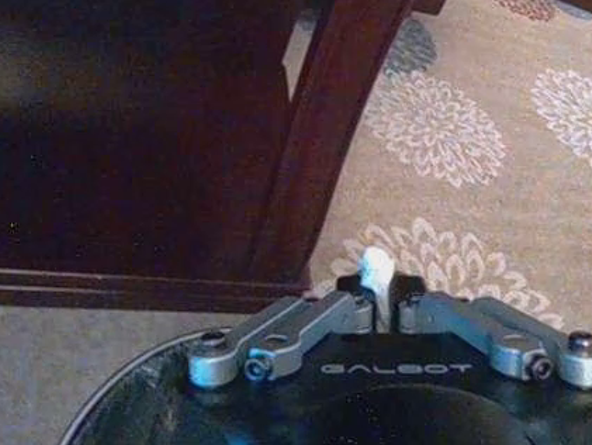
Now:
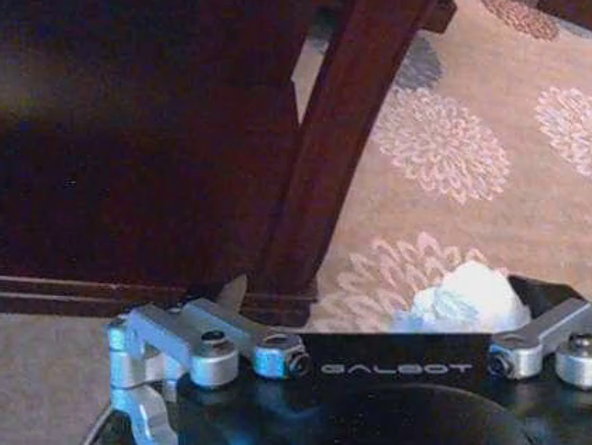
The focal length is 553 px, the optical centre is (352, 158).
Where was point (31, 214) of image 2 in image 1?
[14, 204]
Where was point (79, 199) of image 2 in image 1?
[64, 188]
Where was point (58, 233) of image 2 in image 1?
[42, 223]
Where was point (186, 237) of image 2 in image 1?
[174, 225]
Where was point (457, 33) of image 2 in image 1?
[452, 14]
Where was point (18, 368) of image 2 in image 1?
[4, 361]
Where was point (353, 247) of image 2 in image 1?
[346, 233]
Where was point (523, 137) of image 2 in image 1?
[519, 120]
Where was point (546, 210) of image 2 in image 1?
[542, 193]
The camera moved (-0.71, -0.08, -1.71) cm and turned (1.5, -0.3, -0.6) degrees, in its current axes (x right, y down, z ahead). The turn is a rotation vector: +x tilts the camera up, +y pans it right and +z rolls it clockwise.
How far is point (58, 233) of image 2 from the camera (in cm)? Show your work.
Match in image 1: (42, 223)
Lens distortion: small
Without the rotation = (42, 223) rotated by (-1.5, 0.3, 0.6) degrees = (44, 234)
Shift in x = 44 - 58 = -14 px
Pixels from centre = 44 - 352 = -308 px
Depth = (focal length · move right - pixels from centre · move ahead) / shift = (553 · (-0.71) - (-308) · (-1.71)) / (-14) = (-392.63 - 526.68) / (-14) = -919.31 / (-14) = 65.7 cm
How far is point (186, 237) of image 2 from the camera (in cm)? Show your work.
Match in image 1: (174, 225)
Lens distortion: small
Without the rotation = (174, 225) rotated by (-1.5, 0.3, 0.6) degrees = (176, 238)
Shift in x = 176 - 186 = -10 px
Pixels from centre = 176 - 352 = -176 px
Depth = (focal length · move right - pixels from centre · move ahead) / shift = (553 · (-0.71) - (-176) · (-1.71)) / (-10) = (-392.63 - 300.96) / (-10) = -693.59 / (-10) = 69.4 cm
